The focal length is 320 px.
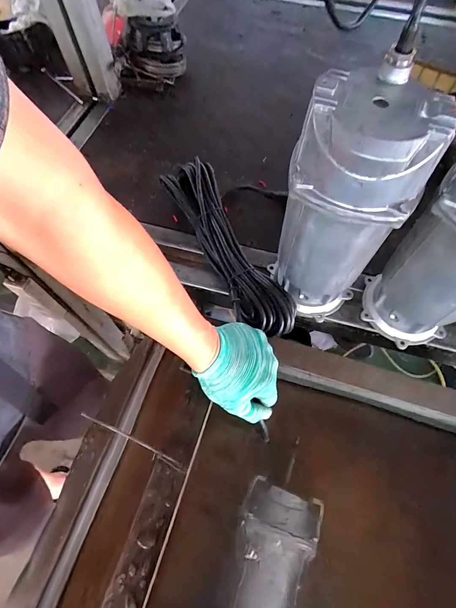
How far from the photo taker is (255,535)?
0.44 m

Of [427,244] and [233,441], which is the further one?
[233,441]

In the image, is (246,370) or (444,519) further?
(444,519)

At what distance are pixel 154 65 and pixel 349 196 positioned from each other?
0.72 metres

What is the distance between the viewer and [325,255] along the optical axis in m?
0.37

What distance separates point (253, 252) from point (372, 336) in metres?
0.24

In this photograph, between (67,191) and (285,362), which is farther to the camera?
(285,362)

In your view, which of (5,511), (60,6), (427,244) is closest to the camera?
(427,244)

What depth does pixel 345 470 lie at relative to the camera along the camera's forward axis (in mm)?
551

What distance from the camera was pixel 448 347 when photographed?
0.49 meters

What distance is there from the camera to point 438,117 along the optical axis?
257mm

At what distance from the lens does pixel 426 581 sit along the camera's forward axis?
456mm

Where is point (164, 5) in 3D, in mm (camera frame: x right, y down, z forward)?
(-144, -681, 756)

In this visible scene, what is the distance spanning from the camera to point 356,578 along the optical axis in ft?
1.60

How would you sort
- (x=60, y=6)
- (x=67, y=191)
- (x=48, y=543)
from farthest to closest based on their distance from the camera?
(x=60, y=6), (x=48, y=543), (x=67, y=191)

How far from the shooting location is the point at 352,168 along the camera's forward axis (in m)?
0.27

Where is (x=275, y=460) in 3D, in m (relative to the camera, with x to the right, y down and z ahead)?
(0.086, 0.280, 0.555)

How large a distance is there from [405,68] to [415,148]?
0.08 m

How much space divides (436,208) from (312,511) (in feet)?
1.47

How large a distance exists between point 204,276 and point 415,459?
1.548ft

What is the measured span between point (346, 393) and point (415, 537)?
0.26 m

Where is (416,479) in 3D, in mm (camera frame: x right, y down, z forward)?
(315, 293, 513)

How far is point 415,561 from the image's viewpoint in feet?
1.55
